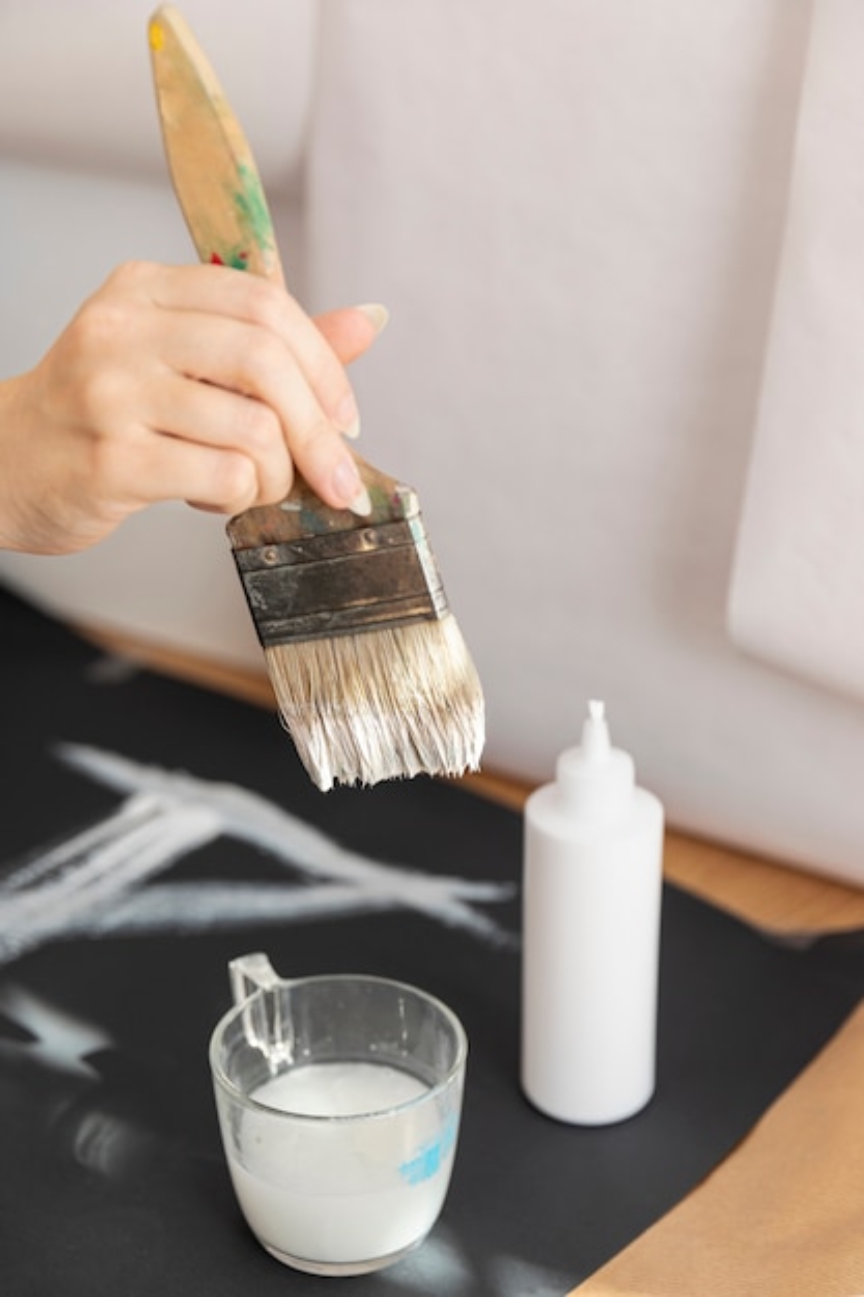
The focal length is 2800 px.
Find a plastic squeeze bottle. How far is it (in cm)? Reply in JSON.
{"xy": [591, 935], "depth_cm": 102.6}
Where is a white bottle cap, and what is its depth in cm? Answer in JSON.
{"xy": [595, 771], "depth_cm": 102.1}
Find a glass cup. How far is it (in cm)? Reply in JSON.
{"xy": [338, 1115], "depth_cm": 97.2}
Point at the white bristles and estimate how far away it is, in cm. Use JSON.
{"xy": [382, 703], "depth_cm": 90.0}
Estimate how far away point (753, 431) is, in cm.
113.6
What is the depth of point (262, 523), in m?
0.89
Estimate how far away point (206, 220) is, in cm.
86.6
